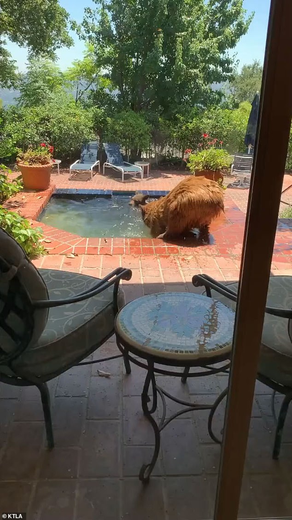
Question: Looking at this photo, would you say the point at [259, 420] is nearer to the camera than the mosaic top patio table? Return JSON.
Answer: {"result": false}

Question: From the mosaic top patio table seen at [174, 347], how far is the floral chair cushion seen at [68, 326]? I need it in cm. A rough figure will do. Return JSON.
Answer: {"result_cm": 52}

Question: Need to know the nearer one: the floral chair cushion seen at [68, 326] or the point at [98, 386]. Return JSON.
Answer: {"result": "floral chair cushion seen at [68, 326]"}

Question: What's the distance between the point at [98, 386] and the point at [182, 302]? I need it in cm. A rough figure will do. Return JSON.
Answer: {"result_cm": 69}

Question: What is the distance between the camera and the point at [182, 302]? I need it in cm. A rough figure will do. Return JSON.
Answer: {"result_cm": 263}

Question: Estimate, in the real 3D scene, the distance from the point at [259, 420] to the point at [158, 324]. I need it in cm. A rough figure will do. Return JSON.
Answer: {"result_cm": 74}

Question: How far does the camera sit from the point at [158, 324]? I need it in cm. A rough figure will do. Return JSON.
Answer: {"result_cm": 241}

